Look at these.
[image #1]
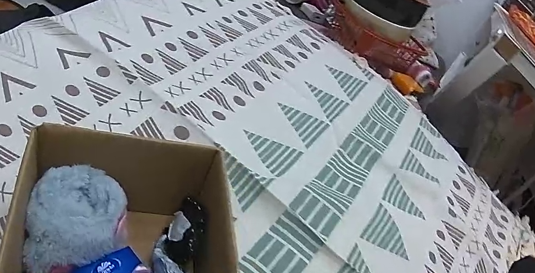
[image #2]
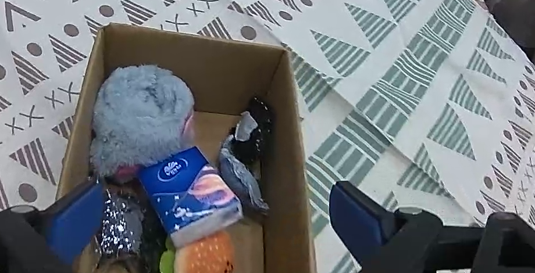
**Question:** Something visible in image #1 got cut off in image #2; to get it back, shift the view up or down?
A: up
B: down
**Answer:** A

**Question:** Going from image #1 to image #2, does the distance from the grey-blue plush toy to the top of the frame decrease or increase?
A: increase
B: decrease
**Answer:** B

